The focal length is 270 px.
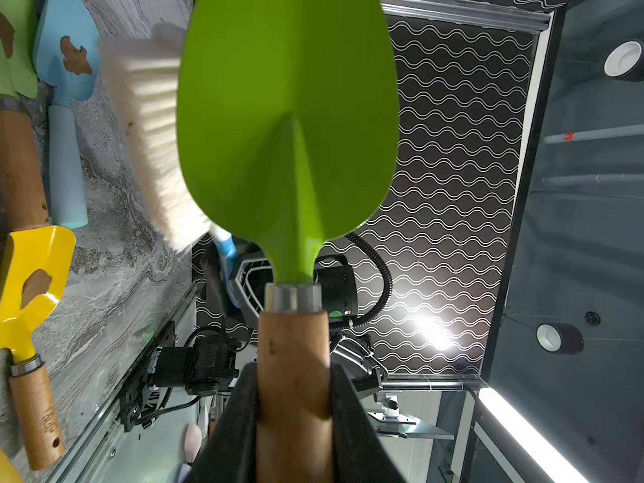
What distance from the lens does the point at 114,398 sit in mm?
375

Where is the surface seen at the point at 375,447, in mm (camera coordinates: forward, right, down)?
(64, 12, 44)

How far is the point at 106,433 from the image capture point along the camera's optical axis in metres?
0.355

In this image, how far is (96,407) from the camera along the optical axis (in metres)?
0.327

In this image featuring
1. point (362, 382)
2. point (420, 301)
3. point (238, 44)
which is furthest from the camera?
point (420, 301)

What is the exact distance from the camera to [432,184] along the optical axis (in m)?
0.816

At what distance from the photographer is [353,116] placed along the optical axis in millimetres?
88

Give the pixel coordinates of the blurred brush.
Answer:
[153,138]

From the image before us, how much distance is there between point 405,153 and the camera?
786mm

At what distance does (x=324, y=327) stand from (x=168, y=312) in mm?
599

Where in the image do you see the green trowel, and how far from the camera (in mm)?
[286, 125], 84 mm

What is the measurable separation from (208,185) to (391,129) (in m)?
0.062

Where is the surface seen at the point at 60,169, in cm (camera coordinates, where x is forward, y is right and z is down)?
(21.6, -23.3, -6.0)

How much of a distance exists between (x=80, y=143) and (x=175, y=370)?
1.232 feet

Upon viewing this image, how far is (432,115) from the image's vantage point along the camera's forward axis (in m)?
0.779

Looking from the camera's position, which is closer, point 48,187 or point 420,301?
point 48,187

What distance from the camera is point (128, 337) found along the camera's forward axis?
15.59 inches

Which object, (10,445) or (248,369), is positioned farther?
(10,445)

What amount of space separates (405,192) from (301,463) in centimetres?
79.8
